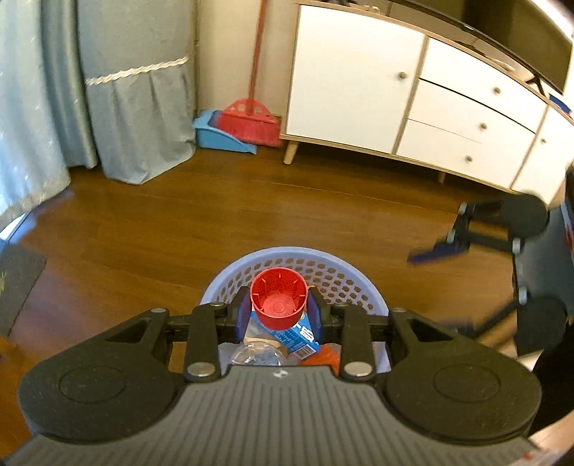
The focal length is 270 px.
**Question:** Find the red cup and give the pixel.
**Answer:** (279, 303)

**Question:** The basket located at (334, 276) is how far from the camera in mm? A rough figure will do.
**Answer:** 382 mm.

